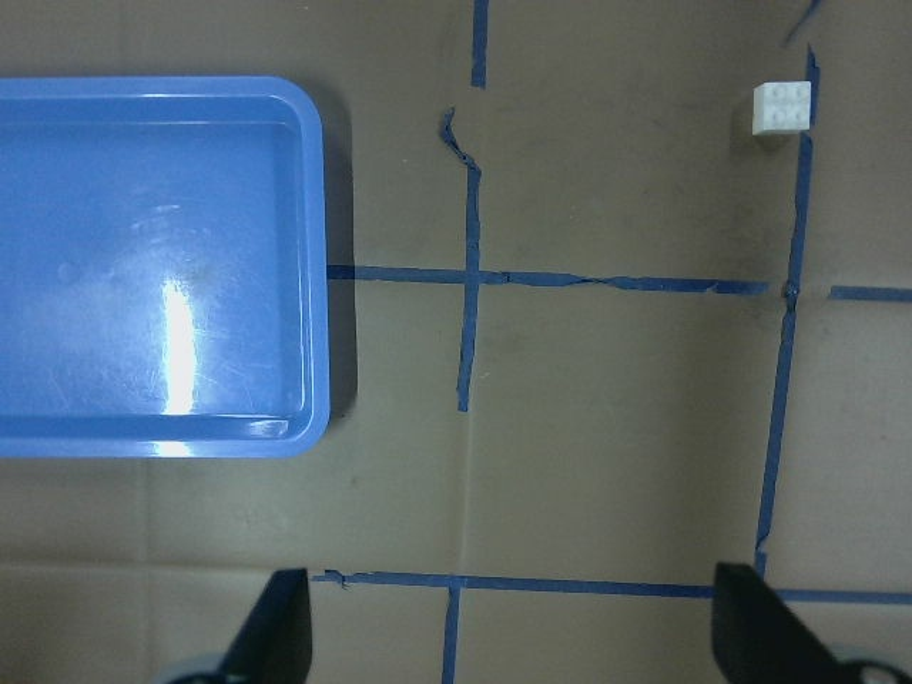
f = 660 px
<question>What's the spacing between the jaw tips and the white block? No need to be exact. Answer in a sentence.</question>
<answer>The gap from the gripper tips to the white block is around 42 cm.</answer>
